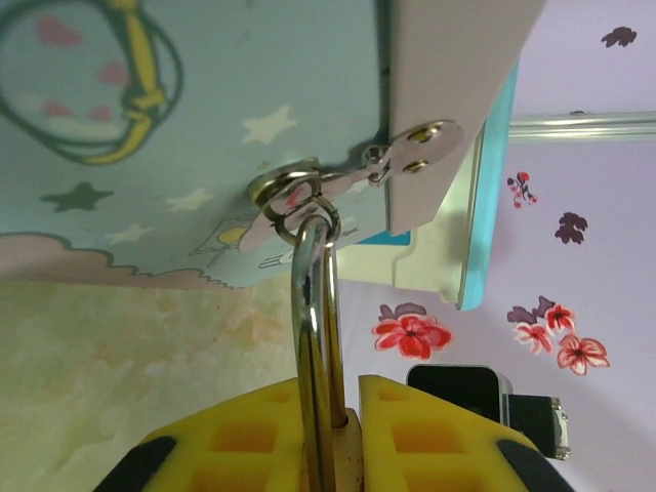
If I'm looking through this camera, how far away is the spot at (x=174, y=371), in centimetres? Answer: 19.5 cm
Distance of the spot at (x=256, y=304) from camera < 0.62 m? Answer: yes
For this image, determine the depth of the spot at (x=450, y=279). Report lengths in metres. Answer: 0.367 m
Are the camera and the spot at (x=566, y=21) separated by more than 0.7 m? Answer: no
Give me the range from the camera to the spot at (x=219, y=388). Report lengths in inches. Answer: 9.7 in
